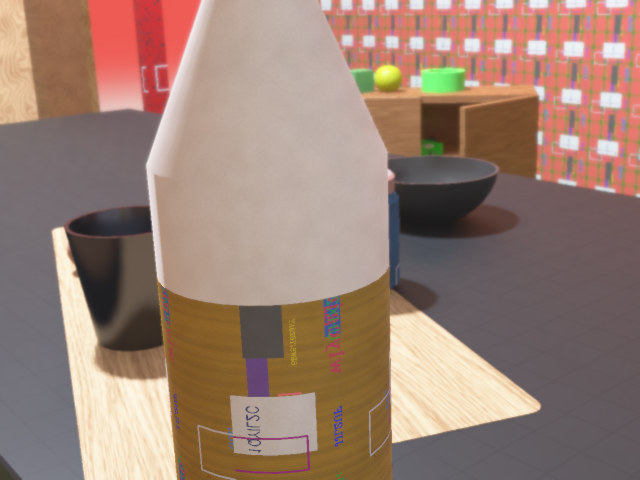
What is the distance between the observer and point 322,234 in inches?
9.30

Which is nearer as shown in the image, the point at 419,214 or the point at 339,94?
the point at 339,94

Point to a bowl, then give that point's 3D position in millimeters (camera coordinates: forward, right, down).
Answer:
(440,196), at (819, 119, -43)

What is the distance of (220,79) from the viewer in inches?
9.20

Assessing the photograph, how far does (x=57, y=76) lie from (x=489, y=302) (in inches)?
64.77

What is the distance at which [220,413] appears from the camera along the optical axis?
25.2 centimetres

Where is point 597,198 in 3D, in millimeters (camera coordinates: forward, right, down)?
(944, 315, -47)

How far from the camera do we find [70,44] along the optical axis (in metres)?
2.03

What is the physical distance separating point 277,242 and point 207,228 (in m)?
0.02

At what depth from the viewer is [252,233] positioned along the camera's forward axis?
0.23 m

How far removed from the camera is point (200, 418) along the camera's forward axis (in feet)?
0.84

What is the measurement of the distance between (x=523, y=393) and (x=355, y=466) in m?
0.26

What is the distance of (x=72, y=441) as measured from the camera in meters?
0.47

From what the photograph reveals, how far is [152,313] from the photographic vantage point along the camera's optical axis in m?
0.57

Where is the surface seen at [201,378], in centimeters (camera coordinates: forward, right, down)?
(25.2, -3.6, 4.2)

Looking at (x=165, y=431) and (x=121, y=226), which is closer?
(x=165, y=431)

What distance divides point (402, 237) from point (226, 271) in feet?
1.96
